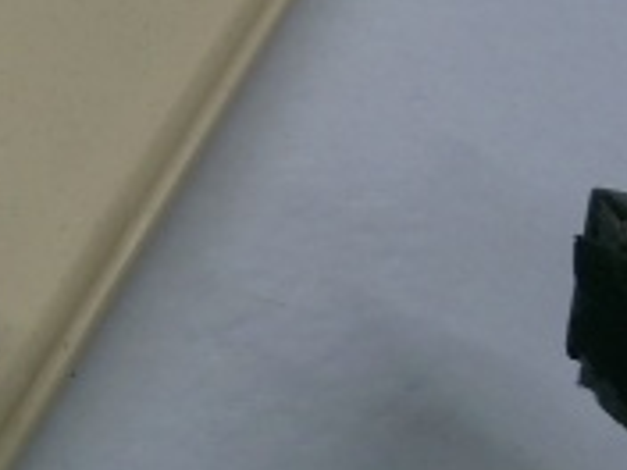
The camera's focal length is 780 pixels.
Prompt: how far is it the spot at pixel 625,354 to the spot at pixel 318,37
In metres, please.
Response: Just about 0.090 metres.

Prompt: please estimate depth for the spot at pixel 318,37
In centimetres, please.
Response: It's 15.4 centimetres away.

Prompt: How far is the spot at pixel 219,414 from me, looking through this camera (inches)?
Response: Roughly 5.1 inches from the viewpoint.

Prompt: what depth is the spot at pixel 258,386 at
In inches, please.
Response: It's 5.2 inches away.

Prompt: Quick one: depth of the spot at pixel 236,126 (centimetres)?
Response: 14.4 centimetres or so.

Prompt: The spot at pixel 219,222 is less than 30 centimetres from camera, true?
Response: Yes.

